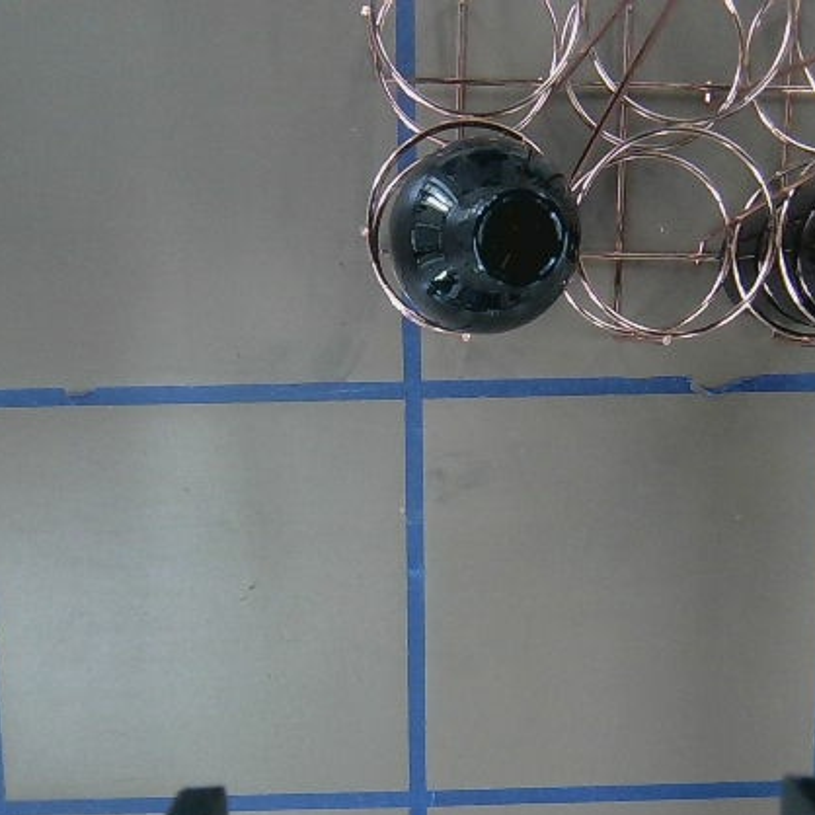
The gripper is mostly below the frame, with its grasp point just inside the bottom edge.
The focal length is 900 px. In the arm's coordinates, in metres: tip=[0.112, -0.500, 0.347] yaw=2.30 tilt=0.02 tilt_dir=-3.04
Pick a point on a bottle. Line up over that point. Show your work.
Bottle: pixel (480, 215)
Where the gripper would land: (448, 523)
Gap right in the picture ≈ 0.004 m
Gap up in the picture ≈ 0.118 m
Picture right, in the arm's axes = (cos(yaw), sin(yaw)) = (cos(2.30), sin(2.30)) = (-0.666, 0.746)
Picture up, in the arm's axes = (-sin(yaw), cos(yaw)) = (-0.746, -0.666)
Move = gap right × picture right + gap up × picture up = 0.004 × (-0.666, 0.746) + 0.118 × (-0.746, -0.666) = (-0.091, -0.076) m
New position = tip + move = (0.112, -0.500) + (-0.091, -0.076) = (0.021, -0.576) m
Length of the move = √((-0.091)² + (-0.076)²) = 0.119 m
Lined up before the move (within 0.02 m)? 0.119 ≥ 0.02, so no
